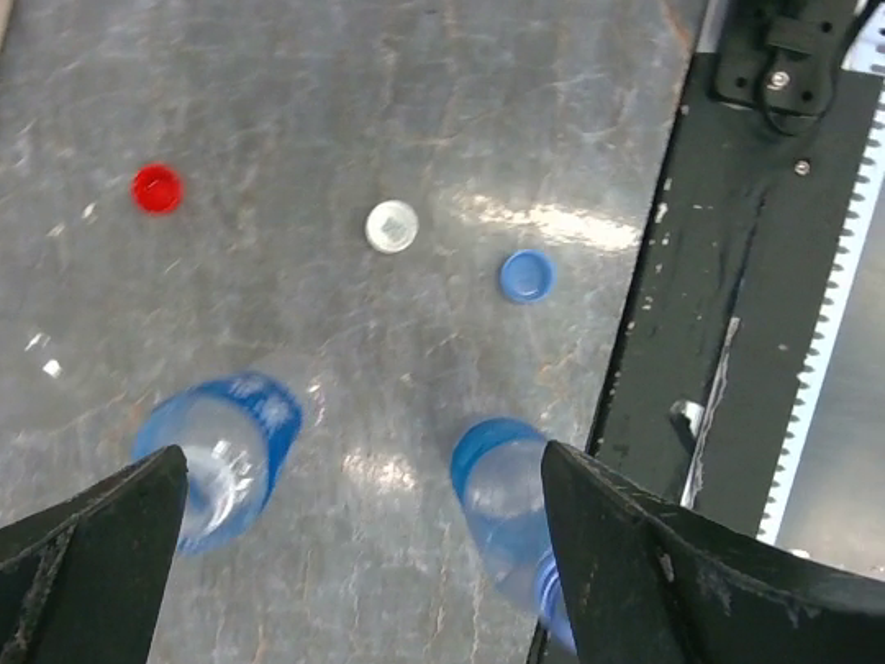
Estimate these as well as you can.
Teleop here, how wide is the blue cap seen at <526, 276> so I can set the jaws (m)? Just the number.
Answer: 0.034
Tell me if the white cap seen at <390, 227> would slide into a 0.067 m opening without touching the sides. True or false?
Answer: true
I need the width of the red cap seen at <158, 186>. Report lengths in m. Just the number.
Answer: 0.031
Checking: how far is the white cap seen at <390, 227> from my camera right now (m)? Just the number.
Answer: 0.407
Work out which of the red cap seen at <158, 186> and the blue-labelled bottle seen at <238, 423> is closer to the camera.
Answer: blue-labelled bottle
